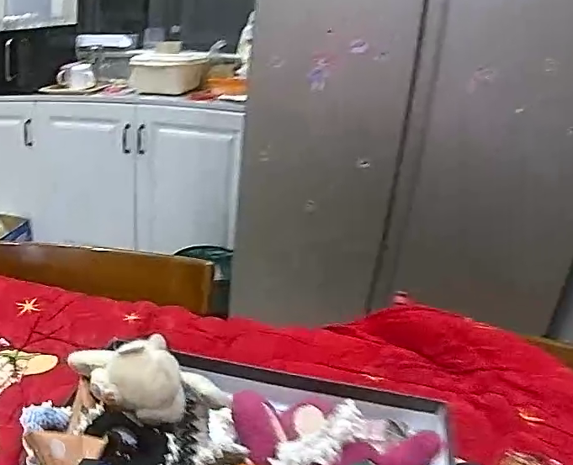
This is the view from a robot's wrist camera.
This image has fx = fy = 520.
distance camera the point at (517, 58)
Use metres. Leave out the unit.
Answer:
1.053
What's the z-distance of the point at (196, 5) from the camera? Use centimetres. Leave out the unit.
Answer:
198.2
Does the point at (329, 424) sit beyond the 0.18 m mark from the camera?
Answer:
Yes
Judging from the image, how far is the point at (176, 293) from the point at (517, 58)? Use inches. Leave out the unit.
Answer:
36.1
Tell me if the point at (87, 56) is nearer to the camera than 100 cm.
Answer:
No
